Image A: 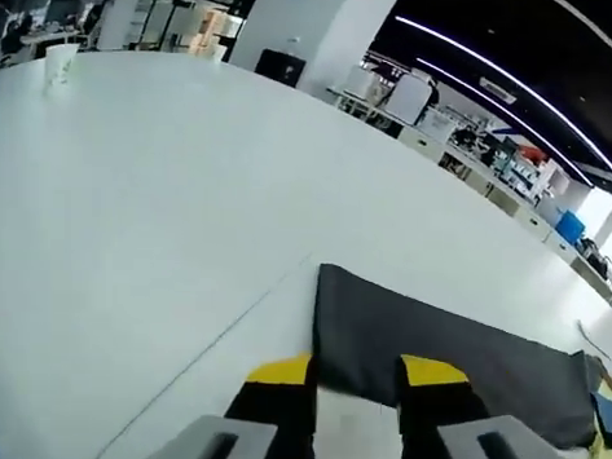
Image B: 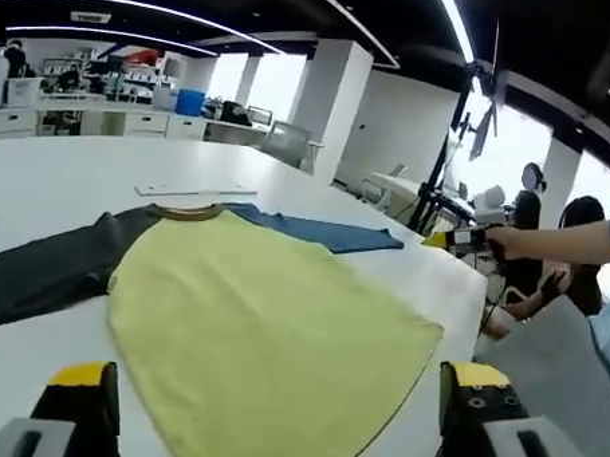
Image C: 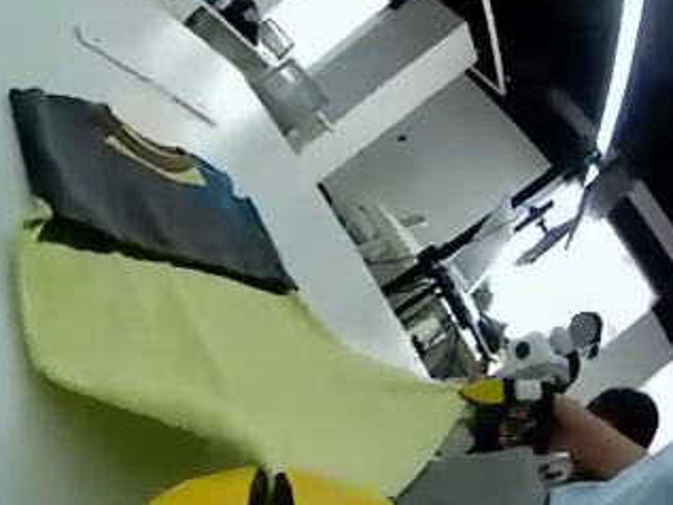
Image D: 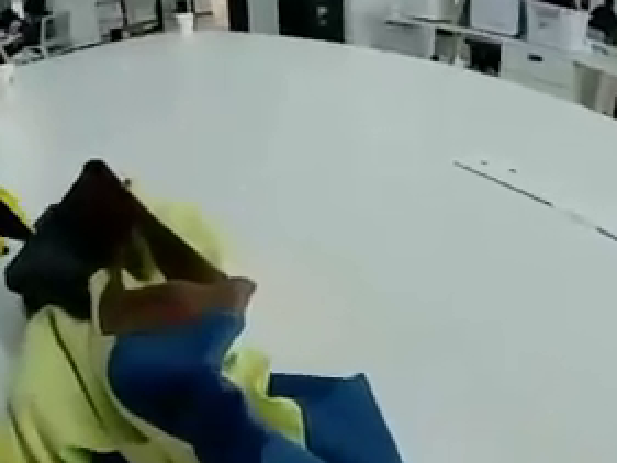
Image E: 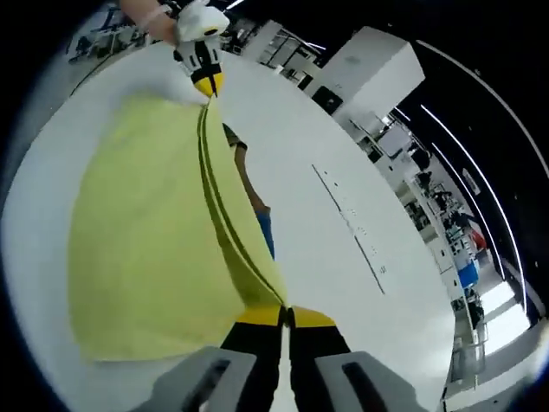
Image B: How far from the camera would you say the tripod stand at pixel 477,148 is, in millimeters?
About 1475 millimeters from the camera.

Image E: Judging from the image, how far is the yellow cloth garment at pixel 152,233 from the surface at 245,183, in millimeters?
Approximately 122 millimeters.

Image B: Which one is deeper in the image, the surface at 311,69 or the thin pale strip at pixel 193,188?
That would be the surface at 311,69.

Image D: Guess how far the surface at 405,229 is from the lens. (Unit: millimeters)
Depth: 370 millimeters.

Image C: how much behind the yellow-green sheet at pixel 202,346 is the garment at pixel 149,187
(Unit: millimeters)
That's about 96 millimeters.

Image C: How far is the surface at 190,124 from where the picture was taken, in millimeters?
Close to 619 millimeters.

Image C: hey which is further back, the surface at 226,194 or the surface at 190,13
The surface at 190,13, I'd say.

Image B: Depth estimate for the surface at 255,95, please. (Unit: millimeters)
5551 millimeters.

